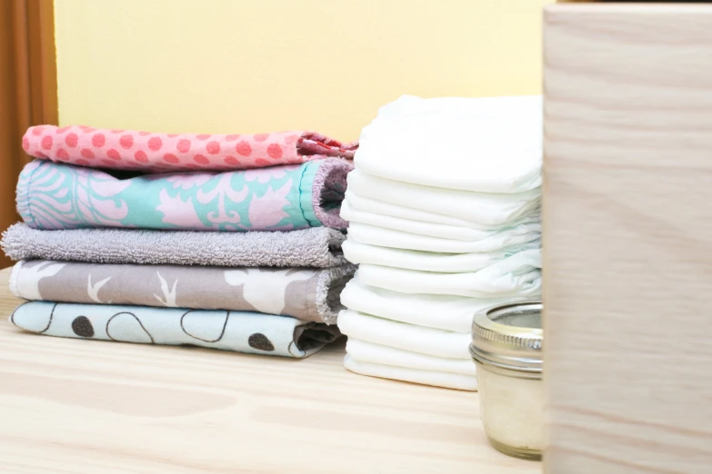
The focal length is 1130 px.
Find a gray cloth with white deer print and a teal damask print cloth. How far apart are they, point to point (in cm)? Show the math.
Gray cloth with white deer print: pixel (187, 287), depth ≈ 69.5 cm
Teal damask print cloth: pixel (184, 199), depth ≈ 70.1 cm
Gap across the image ≈ 5.5 cm
Depth gap = 70.1 - 69.5 = 0.6 cm
Distance = √(gap across the image² + depth gap²) = √(5.5² + 0.6²) = 5.5 cm
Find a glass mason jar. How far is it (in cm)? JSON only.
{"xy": [510, 375], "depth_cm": 53.5}
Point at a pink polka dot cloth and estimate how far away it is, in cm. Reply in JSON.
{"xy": [177, 150], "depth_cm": 70.3}
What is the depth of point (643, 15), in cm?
39.5
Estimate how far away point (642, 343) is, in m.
0.401
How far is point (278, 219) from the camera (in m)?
0.683
